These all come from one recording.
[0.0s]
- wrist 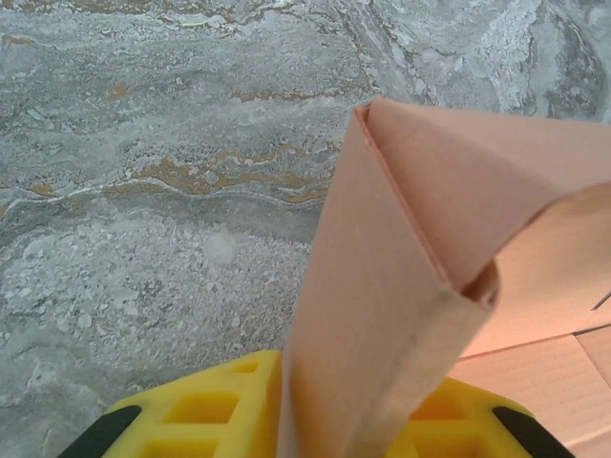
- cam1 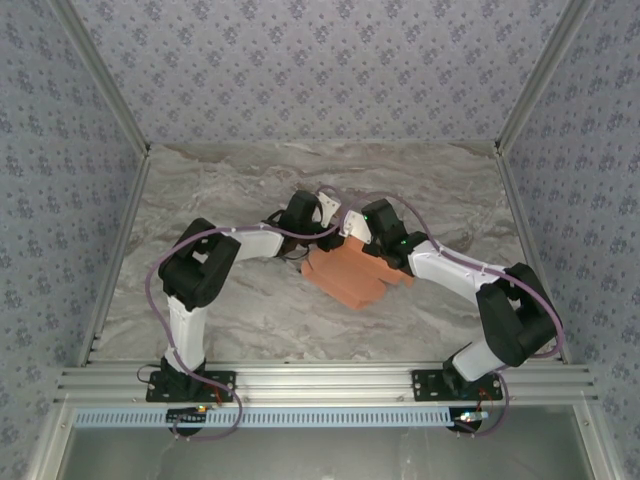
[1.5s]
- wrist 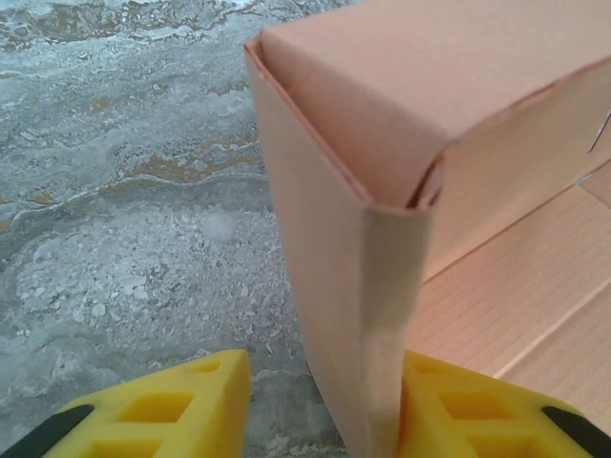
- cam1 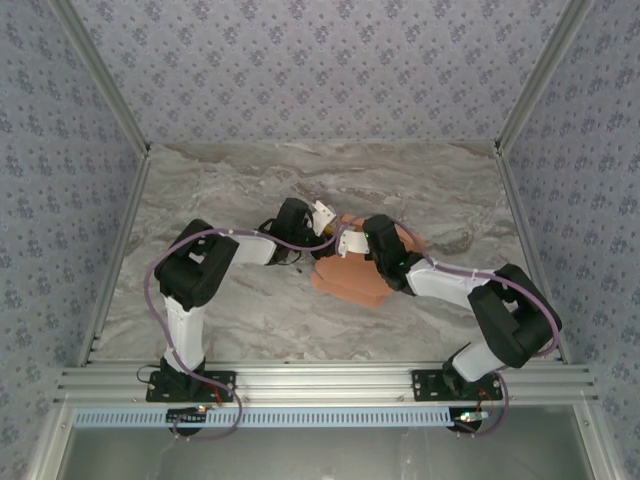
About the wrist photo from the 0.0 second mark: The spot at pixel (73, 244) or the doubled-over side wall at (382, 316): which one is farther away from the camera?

the spot at pixel (73, 244)

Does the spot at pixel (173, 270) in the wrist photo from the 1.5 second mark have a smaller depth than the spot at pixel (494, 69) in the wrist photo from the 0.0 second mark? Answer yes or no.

yes

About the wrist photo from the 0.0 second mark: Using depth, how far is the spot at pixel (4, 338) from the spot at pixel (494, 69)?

approx. 11.1 in

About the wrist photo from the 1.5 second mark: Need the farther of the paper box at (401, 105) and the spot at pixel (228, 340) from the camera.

the spot at pixel (228, 340)

